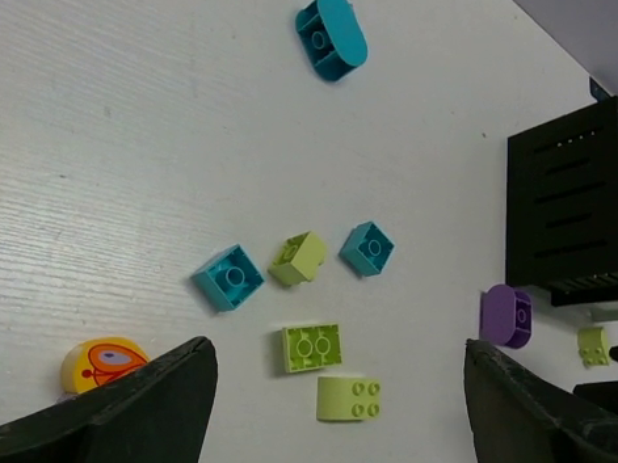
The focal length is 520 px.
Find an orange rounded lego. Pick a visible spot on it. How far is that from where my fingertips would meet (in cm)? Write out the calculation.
Where the fingertips would meet: pixel (337, 350), depth: about 14.9 cm
Orange rounded lego: pixel (96, 362), depth: about 26.9 cm
Ahead = object depth - fingertip depth = 26.9 - 14.9 = 12.0 cm
Right of the fingertips: about -13.1 cm
Down from the fingertips: about 2.0 cm
Distance = sqrt(ahead^2 + right^2 + down^2) = sqrt(12.0^2 + (-13.1)^2 + 2.0^2) = 17.9 cm
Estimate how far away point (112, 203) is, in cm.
31.3
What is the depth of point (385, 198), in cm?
46.9
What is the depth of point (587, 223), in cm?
51.7
